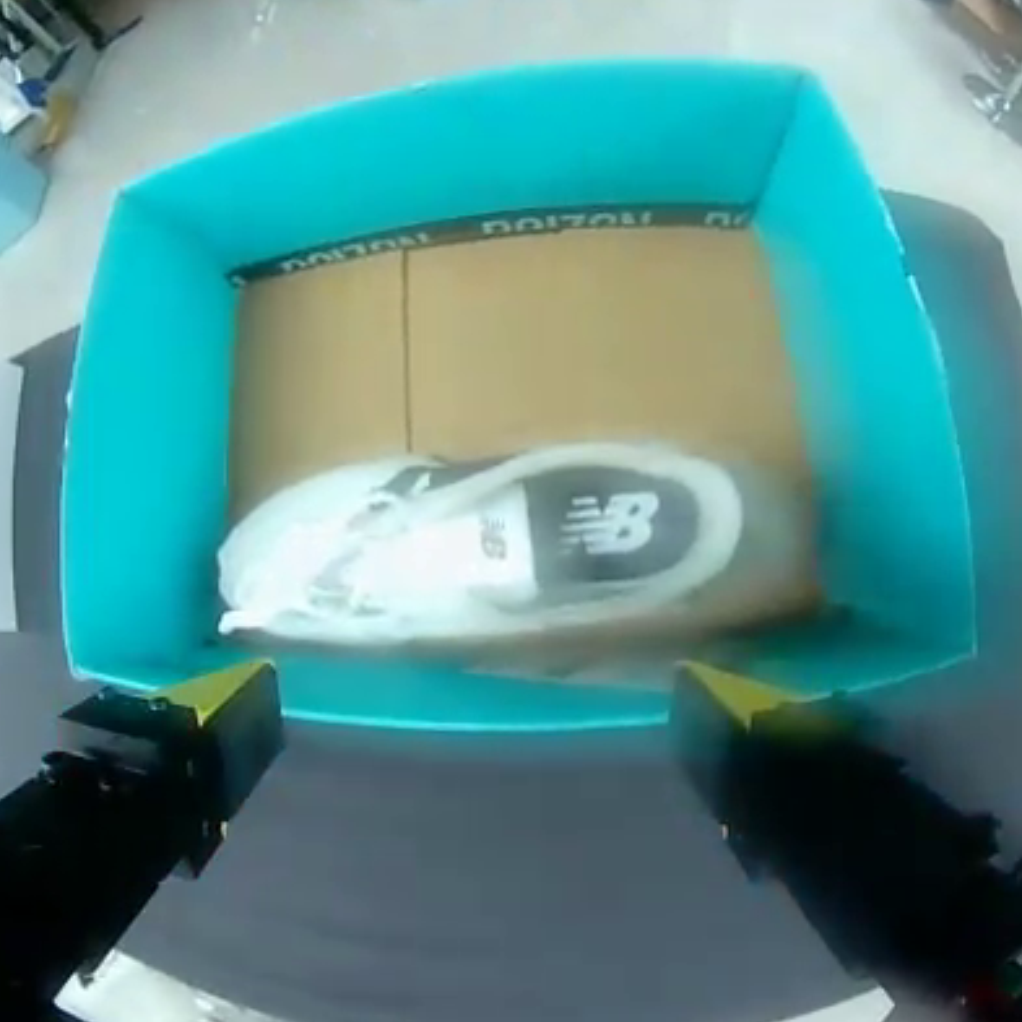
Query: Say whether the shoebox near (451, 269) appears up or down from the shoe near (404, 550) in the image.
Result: Up
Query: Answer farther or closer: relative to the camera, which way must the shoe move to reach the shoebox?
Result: Farther
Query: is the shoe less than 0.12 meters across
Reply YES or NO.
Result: YES
